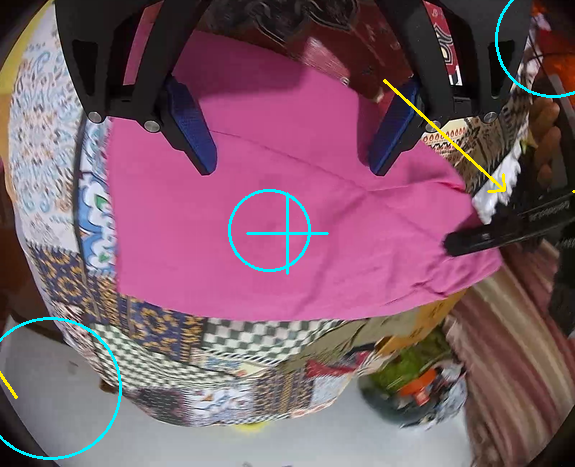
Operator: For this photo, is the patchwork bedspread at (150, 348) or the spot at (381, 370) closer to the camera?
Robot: The patchwork bedspread at (150, 348)
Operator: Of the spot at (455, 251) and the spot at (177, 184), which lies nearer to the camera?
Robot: The spot at (177, 184)
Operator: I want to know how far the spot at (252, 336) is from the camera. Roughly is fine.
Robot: 25 centimetres
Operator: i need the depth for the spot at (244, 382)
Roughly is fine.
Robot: 42 centimetres
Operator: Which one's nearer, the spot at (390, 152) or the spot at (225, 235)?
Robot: The spot at (390, 152)
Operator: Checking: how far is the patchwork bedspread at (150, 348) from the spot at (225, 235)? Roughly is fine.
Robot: 27 centimetres
